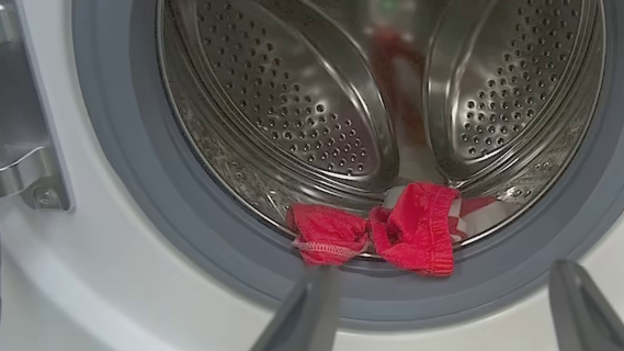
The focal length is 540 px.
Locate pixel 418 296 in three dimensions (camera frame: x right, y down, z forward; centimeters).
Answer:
(7.3, 8.6, 36.4)

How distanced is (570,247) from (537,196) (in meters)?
0.048

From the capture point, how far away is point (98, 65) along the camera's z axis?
0.304 m

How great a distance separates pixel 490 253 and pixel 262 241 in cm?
16.1

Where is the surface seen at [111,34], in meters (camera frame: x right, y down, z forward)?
(-0.096, -0.069, 0.296)

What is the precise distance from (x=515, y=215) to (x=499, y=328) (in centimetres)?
8.3

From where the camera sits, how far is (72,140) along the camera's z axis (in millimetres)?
329

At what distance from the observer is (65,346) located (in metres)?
0.377

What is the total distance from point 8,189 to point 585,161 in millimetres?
326

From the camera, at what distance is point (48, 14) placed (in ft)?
0.974

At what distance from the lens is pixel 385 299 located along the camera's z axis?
368 millimetres

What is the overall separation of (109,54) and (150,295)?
15.8 centimetres

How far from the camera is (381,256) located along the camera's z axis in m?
0.398

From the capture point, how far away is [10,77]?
305 millimetres

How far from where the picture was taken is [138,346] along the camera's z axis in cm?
38.2

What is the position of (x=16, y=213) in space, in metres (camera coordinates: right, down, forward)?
(-0.164, 0.023, 0.349)

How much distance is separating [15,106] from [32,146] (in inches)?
0.93

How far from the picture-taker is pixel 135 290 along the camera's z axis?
37.3 centimetres
